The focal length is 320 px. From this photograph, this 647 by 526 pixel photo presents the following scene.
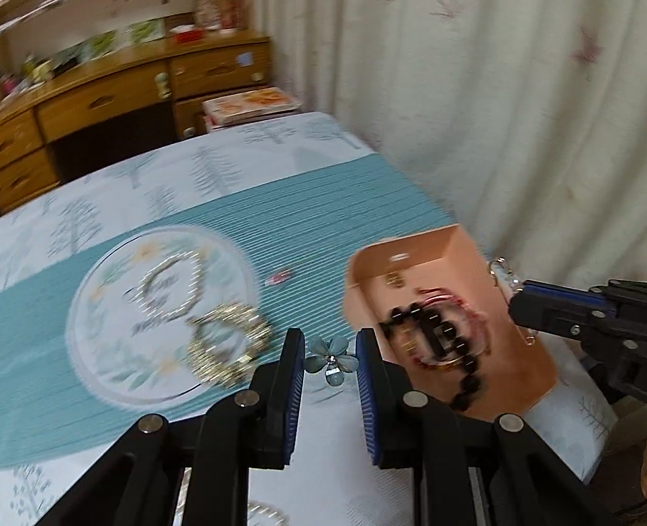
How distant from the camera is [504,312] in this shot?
0.244m

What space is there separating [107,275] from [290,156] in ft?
0.956

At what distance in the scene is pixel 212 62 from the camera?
836mm

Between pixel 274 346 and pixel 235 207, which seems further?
pixel 235 207

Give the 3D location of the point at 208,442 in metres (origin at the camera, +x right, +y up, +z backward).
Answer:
(-0.027, -0.042, -0.062)

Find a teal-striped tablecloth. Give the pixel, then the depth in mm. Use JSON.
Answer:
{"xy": [69, 322], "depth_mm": 239}

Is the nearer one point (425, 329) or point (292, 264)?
point (425, 329)

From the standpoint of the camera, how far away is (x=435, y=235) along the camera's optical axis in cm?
28.3

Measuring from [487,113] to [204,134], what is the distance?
3.100 feet

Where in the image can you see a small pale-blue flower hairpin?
(331, 361)

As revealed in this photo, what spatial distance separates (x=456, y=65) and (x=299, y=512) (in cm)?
53.3

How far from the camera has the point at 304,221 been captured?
1.136 ft

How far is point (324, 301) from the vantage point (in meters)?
0.280

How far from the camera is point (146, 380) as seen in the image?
0.712 ft

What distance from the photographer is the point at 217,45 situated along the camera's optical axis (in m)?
0.801

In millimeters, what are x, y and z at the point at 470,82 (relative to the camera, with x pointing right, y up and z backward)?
(212, 259, -366)

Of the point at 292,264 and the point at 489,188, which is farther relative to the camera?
the point at 489,188

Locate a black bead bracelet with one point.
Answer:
(434,343)

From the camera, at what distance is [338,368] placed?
126mm

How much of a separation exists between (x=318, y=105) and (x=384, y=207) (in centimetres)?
58.4
